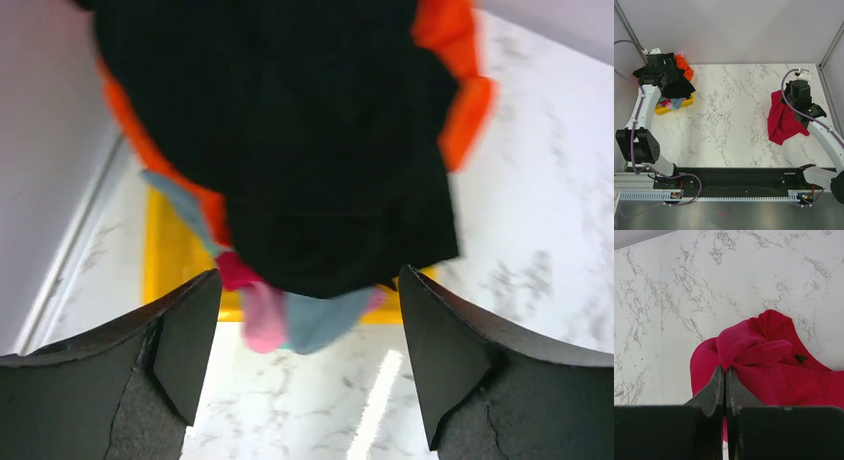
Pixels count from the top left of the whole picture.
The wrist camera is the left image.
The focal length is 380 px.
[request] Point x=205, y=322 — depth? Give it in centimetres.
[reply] It's 12.8 cm away.
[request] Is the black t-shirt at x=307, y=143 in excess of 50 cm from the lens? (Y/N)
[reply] N.
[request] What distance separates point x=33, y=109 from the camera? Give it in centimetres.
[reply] Roughly 30.5 cm from the viewpoint.
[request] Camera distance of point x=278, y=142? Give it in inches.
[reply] Roughly 8.3 in from the viewpoint.
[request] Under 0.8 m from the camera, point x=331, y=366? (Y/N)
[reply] Y.
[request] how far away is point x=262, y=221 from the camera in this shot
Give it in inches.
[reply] Roughly 9.0 in.
